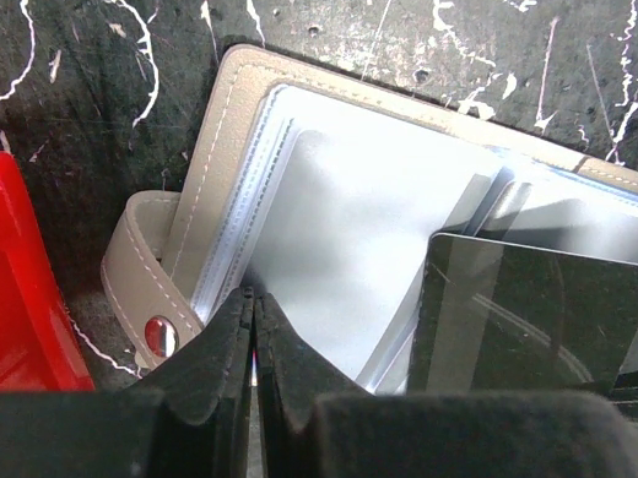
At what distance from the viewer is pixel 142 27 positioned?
0.110 metres

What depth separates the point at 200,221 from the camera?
13.2cm

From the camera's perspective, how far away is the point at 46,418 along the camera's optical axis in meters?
0.031

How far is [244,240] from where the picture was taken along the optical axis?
0.450ft

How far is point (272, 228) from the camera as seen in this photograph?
0.137 meters

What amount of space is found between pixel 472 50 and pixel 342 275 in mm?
65

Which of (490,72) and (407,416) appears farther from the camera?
(490,72)

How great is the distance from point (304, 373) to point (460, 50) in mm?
87

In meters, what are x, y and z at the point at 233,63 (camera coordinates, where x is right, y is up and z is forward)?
(-0.019, 0.039, 0.117)

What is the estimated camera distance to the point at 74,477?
0.096 ft

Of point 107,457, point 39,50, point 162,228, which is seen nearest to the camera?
point 107,457

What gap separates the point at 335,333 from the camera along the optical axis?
162 mm

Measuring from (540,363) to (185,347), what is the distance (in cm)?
9.9

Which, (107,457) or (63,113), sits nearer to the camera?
(107,457)

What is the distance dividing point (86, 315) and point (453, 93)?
0.389ft

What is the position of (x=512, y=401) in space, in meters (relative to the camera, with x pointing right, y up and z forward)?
(0.012, -0.010, 0.035)

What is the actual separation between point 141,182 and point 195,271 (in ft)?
0.090

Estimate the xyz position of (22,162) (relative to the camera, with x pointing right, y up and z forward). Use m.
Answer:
(-0.071, 0.018, 0.120)

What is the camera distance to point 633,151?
0.160 metres

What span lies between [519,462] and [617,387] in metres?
0.145

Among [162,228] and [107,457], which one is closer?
[107,457]

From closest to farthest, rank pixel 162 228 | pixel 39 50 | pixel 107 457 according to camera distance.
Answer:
1. pixel 107 457
2. pixel 39 50
3. pixel 162 228

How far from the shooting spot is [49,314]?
4.30 inches
